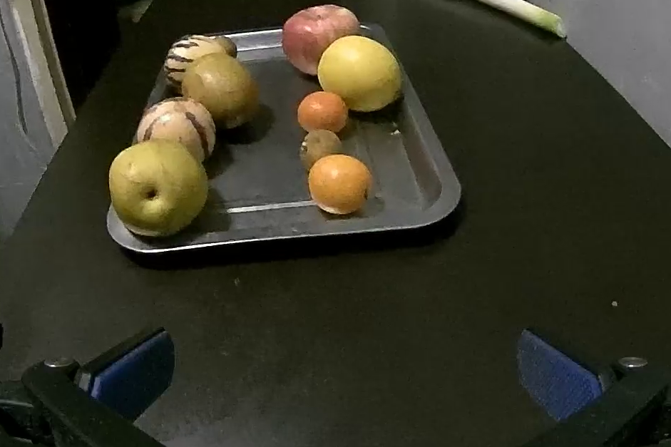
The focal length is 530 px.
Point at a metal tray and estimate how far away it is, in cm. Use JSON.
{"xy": [433, 204], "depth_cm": 30.8}
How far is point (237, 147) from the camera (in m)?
0.368
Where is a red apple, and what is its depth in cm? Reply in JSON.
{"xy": [320, 33], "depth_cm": 41.2}
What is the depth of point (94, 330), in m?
0.246
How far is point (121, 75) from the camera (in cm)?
47.7
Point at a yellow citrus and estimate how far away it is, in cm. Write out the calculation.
Pixel: (359, 73)
Opposite edges: (327, 47), (397, 101)
Span in the image = sqrt((397 - 327)^2 + (101 - 47)^2) = 88 px
Real span ≈ 6.5 cm
Distance = focal length * real span / span in the image = 530 * 6.5 / 88 = 39.1 cm
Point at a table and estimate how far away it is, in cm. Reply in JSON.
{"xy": [411, 304], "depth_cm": 26.2}
